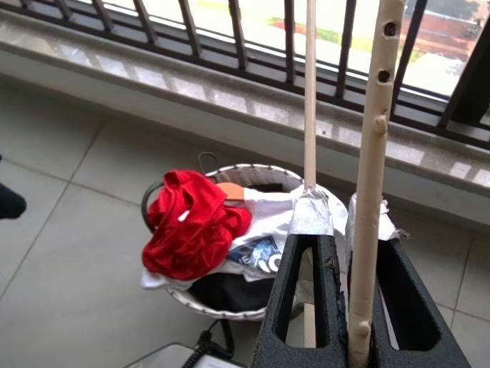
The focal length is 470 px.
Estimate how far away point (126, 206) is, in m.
1.391
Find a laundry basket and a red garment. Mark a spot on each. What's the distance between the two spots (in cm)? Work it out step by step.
Laundry basket: at (251, 174), depth ≈ 106.7 cm
Red garment: at (187, 248), depth ≈ 90.1 cm
Gap across the image ≈ 19.2 cm
Depth gap = 106.7 - 90.1 = 16.6 cm
Total distance = sqrt(gap across the image^2 + depth gap^2) = sqrt(19.2^2 + 16.6^2) = 25.4 cm
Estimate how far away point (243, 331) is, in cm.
123.1
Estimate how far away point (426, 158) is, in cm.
111.6
